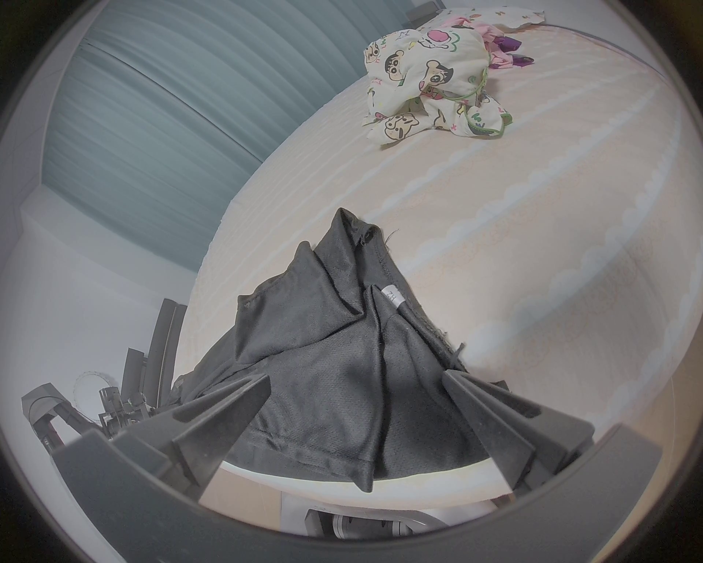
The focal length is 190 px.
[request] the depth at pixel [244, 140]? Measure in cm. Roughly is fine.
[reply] about 111 cm
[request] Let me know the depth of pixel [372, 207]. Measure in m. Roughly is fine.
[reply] about 0.20 m
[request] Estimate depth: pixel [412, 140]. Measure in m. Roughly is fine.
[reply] about 0.21 m
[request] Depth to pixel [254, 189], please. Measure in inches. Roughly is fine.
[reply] about 28 in
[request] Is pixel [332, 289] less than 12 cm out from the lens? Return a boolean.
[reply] false
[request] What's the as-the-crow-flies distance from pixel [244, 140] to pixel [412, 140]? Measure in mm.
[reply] about 1545 mm
